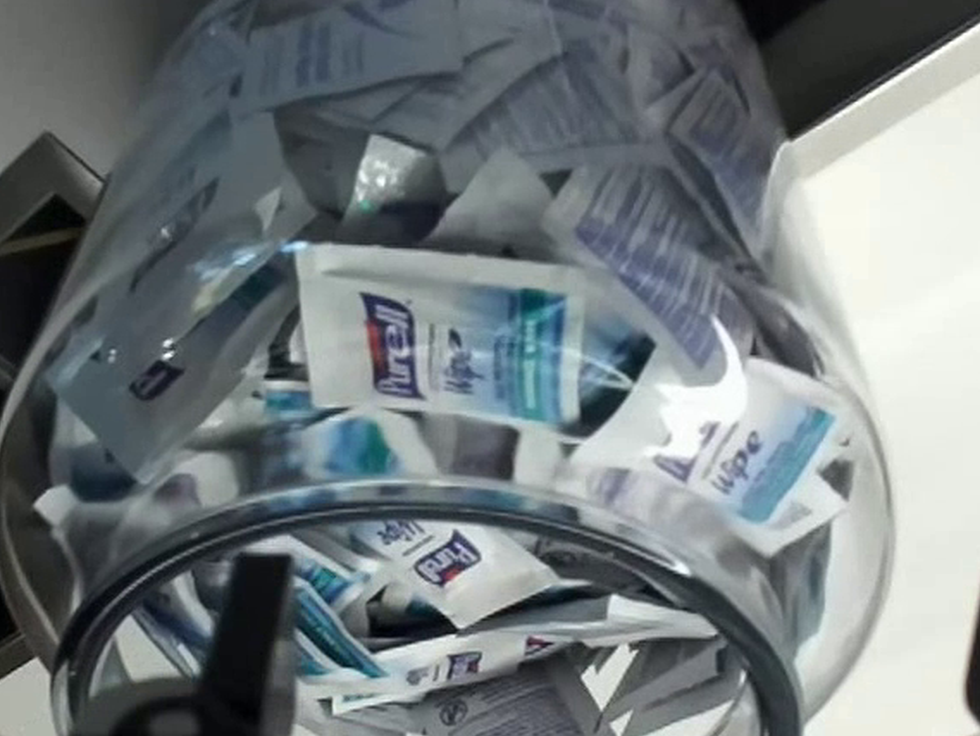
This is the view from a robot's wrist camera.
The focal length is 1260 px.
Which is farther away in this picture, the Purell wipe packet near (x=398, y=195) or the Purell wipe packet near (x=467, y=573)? the Purell wipe packet near (x=467, y=573)
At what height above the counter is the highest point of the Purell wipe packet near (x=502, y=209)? approx. 19.9 centimeters
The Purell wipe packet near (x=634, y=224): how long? approx. 4.6 centimeters
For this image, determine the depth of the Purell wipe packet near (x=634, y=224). approx. 25.4 centimeters
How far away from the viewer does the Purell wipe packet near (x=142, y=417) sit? approx. 27.9 centimeters
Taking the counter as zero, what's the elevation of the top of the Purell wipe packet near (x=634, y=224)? approx. 21.1 centimeters
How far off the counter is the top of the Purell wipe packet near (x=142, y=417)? approx. 21.3 centimeters
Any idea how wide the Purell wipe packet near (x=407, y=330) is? approx. 3.2 centimeters
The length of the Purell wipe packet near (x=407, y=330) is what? approx. 6.0 centimeters
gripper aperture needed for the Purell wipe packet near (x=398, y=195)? approx. 1.9 centimeters
